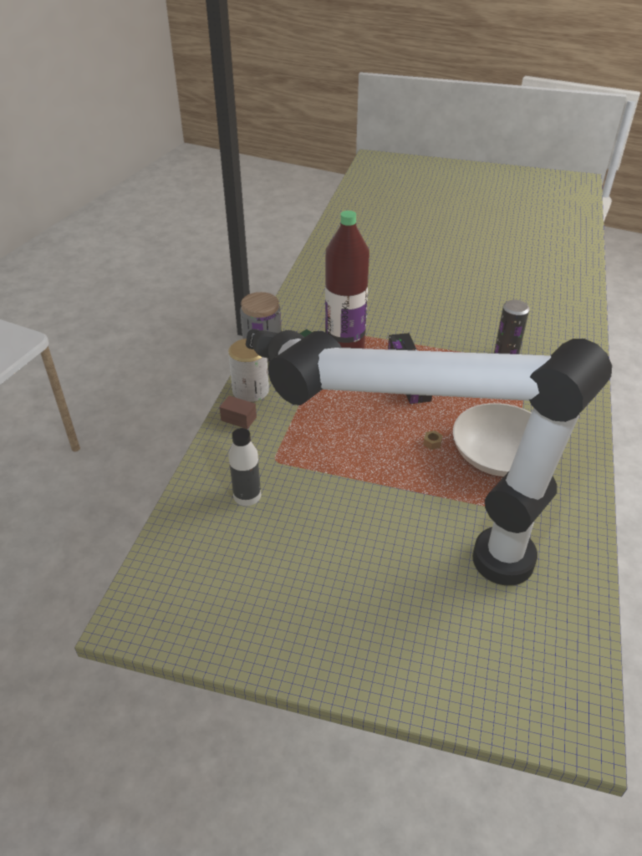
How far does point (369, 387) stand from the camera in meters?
0.964

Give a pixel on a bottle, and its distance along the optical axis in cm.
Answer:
(244, 468), 120.2 cm

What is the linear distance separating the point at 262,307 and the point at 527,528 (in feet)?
2.379

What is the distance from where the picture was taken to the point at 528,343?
1.612 meters

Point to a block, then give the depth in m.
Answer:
(237, 412), 1.390 m

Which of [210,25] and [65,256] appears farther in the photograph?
[65,256]

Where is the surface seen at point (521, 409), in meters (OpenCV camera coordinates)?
(0.378, -0.036, 1.375)

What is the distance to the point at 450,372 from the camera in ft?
3.020

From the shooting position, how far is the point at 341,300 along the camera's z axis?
4.850 ft

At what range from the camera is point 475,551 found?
1.156 metres

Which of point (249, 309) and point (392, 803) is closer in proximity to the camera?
point (249, 309)

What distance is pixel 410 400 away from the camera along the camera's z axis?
1.455m

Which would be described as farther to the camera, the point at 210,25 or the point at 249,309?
the point at 210,25

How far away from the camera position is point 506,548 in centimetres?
111.1

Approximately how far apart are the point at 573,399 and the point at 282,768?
1235 millimetres

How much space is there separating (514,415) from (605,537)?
11.37 inches

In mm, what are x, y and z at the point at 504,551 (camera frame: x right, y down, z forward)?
(281, 189, 1116)

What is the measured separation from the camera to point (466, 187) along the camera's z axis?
7.208 feet

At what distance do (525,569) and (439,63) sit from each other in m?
3.118
